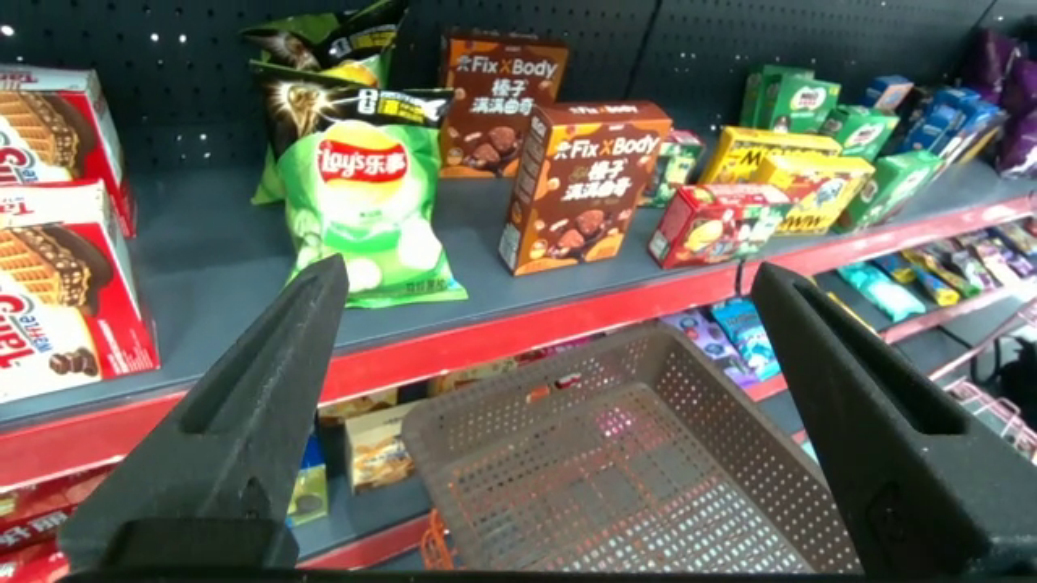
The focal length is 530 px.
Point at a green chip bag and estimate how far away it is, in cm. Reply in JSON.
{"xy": [354, 135], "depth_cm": 46.1}
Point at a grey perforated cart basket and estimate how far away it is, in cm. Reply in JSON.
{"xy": [624, 472], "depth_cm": 59.2}
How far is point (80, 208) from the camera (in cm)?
30.3
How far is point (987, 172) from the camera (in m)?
1.131
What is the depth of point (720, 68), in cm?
84.9
